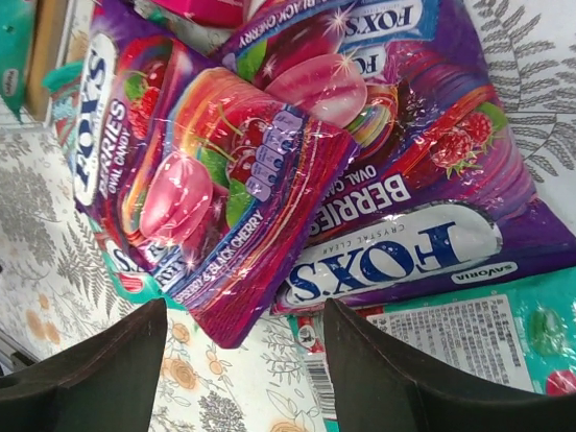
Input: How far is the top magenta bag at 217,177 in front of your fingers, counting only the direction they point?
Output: I'd say 0.062 metres.
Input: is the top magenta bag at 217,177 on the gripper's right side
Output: no
